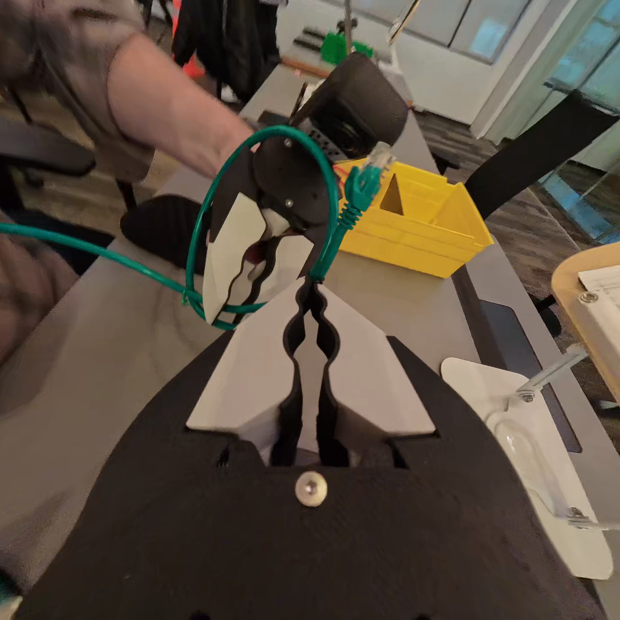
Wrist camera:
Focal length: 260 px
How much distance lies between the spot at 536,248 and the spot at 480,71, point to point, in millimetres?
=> Best guess: 3325 mm.
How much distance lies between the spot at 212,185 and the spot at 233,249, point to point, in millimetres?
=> Best guess: 55 mm.
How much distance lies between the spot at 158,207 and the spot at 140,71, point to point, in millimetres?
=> Best guess: 182 mm.
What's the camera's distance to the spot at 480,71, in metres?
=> Close to 3.819 m.
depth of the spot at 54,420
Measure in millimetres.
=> It's roughly 237 mm from the lens.
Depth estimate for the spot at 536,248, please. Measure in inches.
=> Looks like 92.3 in.
